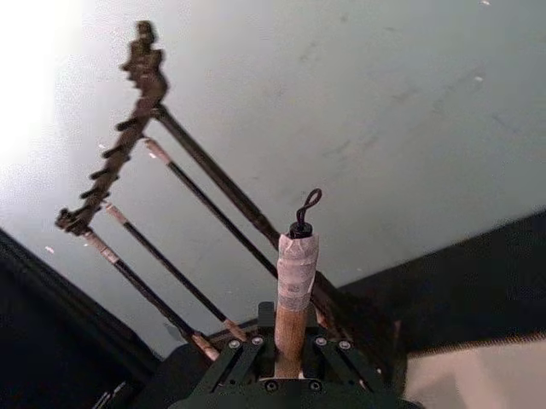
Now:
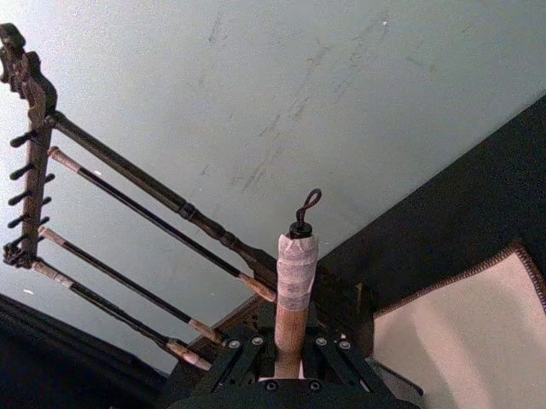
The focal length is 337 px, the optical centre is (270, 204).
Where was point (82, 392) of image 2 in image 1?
[80, 357]
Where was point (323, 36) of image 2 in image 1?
[414, 78]
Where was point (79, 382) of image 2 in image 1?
[79, 346]
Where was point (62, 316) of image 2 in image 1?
[76, 280]
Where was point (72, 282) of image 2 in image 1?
[117, 258]
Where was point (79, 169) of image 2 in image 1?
[170, 162]
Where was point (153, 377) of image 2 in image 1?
[149, 357]
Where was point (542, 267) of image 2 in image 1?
out of view
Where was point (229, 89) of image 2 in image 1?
[306, 107]
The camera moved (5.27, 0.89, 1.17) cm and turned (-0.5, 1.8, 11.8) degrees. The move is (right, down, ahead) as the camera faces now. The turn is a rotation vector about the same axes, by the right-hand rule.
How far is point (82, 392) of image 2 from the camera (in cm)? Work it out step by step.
Same point in image 1: (80, 357)
Lens distortion: small
With the camera's turn undone = (80, 357) rotated by (0.5, -1.8, -11.8) degrees = (103, 393)
Disparity in x = 103 − 82 = 21 px
Pixels from centre = 103 − 270 = -167 px
Depth = (focal length × move right − pixels from centre × move ahead) ÷ disparity = (337 × 5.27 − (-167) × 1.17) ÷ 21 = (1775.99 − (-195.39)) ÷ 21 = 1971.38 ÷ 21 = 93.9 cm
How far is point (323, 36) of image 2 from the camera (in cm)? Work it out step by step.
Same point in image 1: (414, 78)
Lens distortion: small
With the camera's turn undone = (414, 78) rotated by (0.5, -1.8, -11.8) degrees = (374, 51)
Disparity in x = 374 − 323 = 51 px
Pixels from centre = 374 − 270 = 104 px
Depth = (focal length × move right − pixels from centre × move ahead) ÷ disparity = (337 × 5.27 − 104 × 1.17) ÷ 51 = (1775.99 − 121.68) ÷ 51 = 1654.31 ÷ 51 = 32.4 cm
